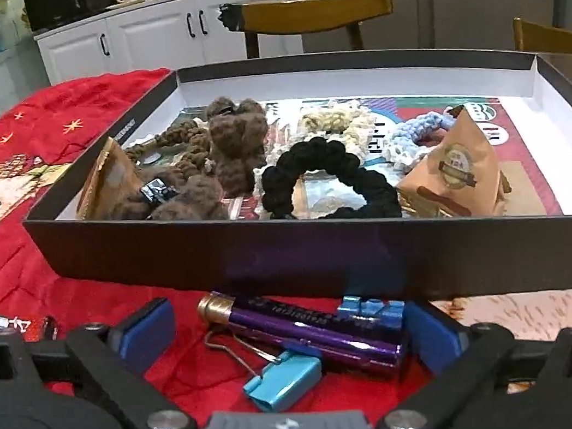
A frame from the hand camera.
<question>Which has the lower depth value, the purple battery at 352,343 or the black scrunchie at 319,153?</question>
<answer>the purple battery</answer>
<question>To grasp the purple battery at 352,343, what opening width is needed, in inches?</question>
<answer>roughly 0.7 in</answer>
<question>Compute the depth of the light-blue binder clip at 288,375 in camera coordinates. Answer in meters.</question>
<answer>roughly 0.137 m</answer>
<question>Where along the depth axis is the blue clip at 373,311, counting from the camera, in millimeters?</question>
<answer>roughly 156 mm</answer>
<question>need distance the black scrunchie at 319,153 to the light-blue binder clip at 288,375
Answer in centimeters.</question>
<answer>roughly 10.4 cm</answer>
